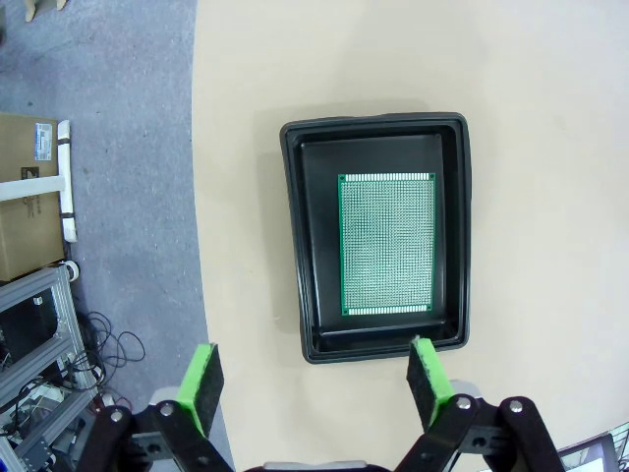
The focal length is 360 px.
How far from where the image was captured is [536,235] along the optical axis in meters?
0.28

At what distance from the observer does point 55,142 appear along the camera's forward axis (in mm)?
1094

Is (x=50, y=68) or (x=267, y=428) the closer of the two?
(x=267, y=428)

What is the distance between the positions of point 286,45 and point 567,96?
0.26 m

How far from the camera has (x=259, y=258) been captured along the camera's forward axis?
293 mm

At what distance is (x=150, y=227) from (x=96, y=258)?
0.984 ft

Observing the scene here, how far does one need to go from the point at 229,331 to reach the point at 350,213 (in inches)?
5.97

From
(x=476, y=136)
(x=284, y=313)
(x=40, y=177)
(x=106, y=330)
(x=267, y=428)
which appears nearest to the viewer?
(x=476, y=136)

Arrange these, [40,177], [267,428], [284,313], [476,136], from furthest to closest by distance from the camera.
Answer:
[40,177], [267,428], [284,313], [476,136]

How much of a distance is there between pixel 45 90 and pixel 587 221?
1717 millimetres

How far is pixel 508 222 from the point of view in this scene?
27.9 cm

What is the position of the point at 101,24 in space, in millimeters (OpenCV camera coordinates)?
(-832, -845, 1013)

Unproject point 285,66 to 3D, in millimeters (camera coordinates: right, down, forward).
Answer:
(-23, -139, 259)

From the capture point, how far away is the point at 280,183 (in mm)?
279

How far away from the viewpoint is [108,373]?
1341 mm

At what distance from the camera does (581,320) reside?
297 mm

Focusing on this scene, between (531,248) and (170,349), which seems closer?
(531,248)

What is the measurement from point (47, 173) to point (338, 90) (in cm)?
133.5

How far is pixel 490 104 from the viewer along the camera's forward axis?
0.26m

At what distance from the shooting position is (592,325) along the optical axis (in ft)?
0.98

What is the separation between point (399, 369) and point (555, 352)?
18.0cm

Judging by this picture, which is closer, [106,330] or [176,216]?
[176,216]

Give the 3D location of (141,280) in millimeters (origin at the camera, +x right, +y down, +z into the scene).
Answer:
(-660, 152, 1229)
